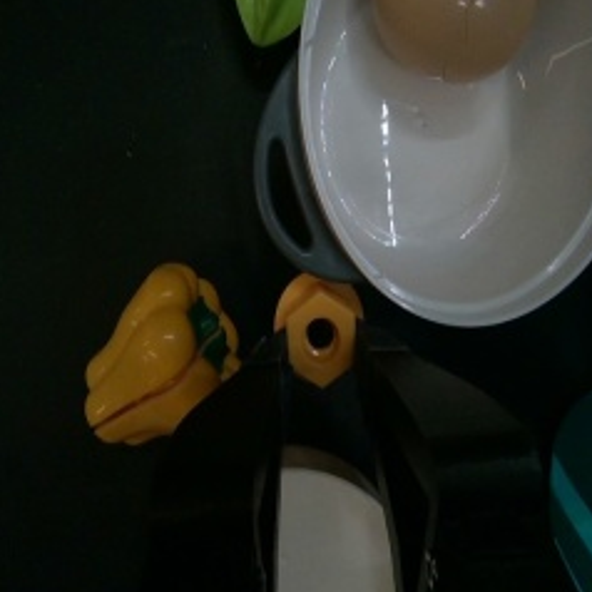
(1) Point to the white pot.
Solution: x=456, y=155
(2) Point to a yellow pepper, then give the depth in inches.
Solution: x=152, y=354, 5.4 inches
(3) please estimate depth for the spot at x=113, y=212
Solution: roughly 6.9 inches
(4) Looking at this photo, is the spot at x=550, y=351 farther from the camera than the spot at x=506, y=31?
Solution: yep
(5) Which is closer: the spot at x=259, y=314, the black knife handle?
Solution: black knife handle not visible
